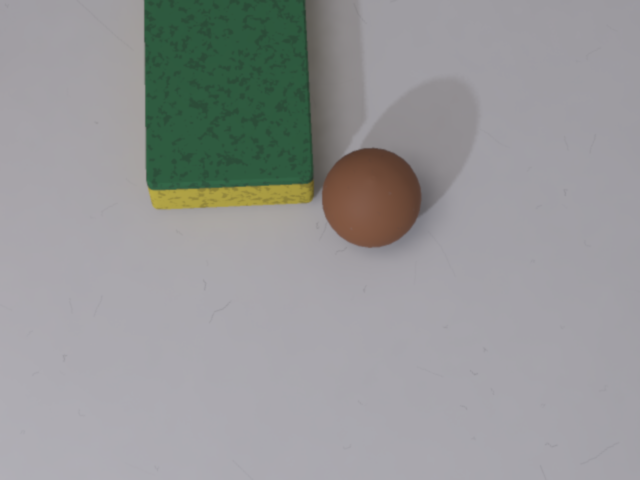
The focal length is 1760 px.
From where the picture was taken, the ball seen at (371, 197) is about 68.1 centimeters away.
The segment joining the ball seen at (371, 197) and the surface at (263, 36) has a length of 8.8 centimeters.
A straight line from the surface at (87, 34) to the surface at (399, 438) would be 21.9 centimeters long.
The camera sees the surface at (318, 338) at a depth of 70.1 centimeters.
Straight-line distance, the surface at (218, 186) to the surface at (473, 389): 12.9 centimeters.
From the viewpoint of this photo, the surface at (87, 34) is 75.0 centimeters away.
